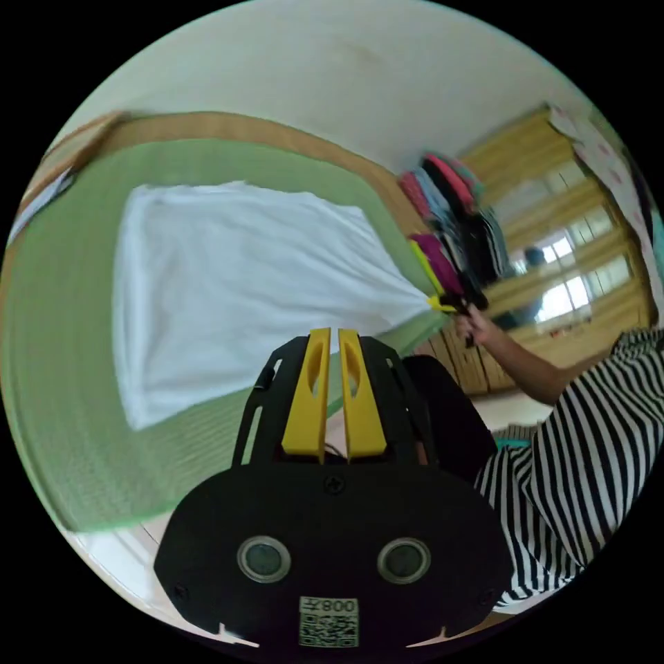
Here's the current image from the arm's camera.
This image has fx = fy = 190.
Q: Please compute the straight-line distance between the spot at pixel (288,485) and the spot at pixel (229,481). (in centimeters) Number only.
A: 1.9
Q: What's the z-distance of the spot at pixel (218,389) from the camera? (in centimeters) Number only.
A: 20.7
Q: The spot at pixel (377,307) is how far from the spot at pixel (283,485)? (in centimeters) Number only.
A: 43.1
